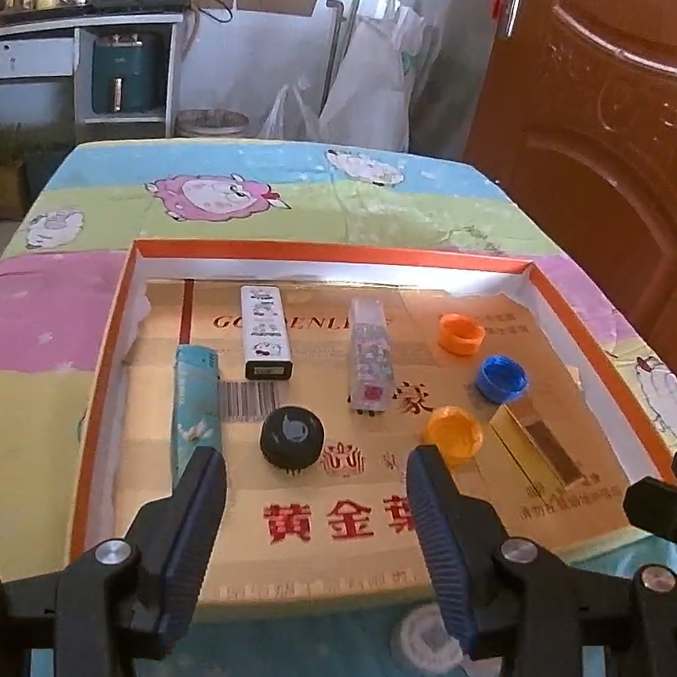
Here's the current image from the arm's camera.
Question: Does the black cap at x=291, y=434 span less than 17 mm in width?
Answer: No

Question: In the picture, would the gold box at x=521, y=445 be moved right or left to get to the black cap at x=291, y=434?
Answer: Left

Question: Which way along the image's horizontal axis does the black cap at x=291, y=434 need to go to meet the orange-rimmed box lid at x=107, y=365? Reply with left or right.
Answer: Left

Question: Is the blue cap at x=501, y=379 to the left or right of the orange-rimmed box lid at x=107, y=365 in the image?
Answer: Right

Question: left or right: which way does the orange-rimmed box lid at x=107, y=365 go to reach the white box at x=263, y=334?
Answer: Right

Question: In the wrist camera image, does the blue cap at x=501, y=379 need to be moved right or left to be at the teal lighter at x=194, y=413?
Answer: Left

